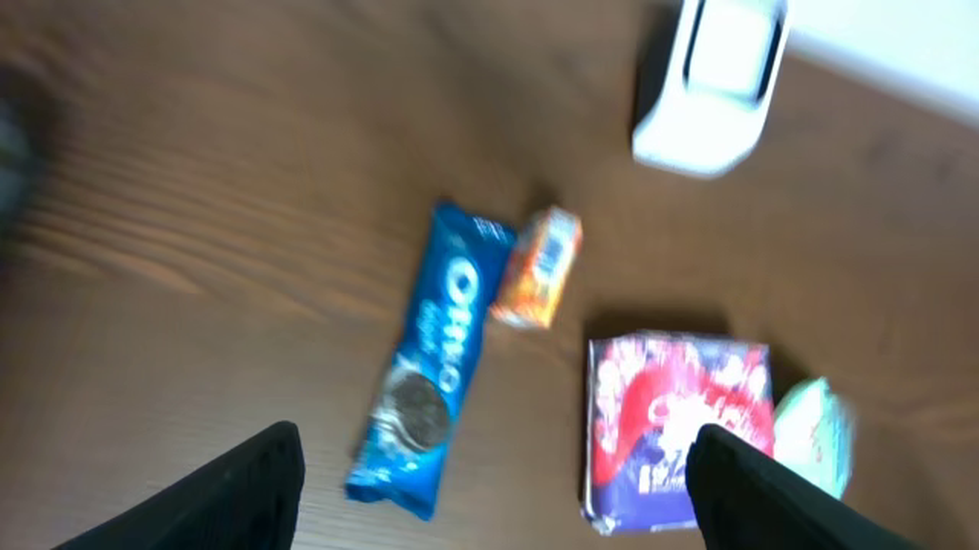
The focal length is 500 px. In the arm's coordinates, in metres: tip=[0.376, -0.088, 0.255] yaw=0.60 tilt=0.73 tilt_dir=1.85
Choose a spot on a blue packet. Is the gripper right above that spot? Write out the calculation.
Blue packet: pixel (395, 474)
Spot straight below the gripper: (389, 409)
Offset right in the image ≈ 0.006 m
Offset up in the image ≈ -0.038 m
Image right, in the arm's axes = (cos(yaw), sin(yaw)) = (cos(0.60), sin(0.60)) = (0.825, 0.565)
Image up, in the arm's axes = (-sin(yaw), cos(yaw)) = (-0.565, 0.825)
Move = offset right · image right + offset up · image up = 0.006 · (0.825, 0.565) + (-0.038) · (-0.565, 0.825) = (0.026, -0.028) m
Target = tip + move = (0.376, -0.088) + (0.026, -0.028) = (0.402, -0.116) m
Length of the move = √(0.026² + (-0.028)²) = 0.038 m
Lined up (within 0.02 m)? 0.038 ≥ 0.02, so no
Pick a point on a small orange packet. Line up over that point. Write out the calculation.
Small orange packet: pixel (548, 242)
Spot straight below the gripper: (389, 409)
Offset right in the image ≈ 0.092 m
Offset up in the image ≈ 0.106 m
Image right, in the arm's axes = (cos(yaw), sin(yaw)) = (cos(0.60), sin(0.60)) = (0.825, 0.565)
Image up, in the arm's axes = (-sin(yaw), cos(yaw)) = (-0.565, 0.825)
Move = offset right · image right + offset up · image up = 0.092 · (0.825, 0.565) + 0.106 · (-0.565, 0.825) = (0.016, 0.139) m
Target = tip + move = (0.376, -0.088) + (0.016, 0.139) = (0.392, 0.051) m
Length of the move = √(0.016² + 0.139²) = 0.140 m
Lined up before the move (within 0.02 m)? 0.140 ≥ 0.02, so no
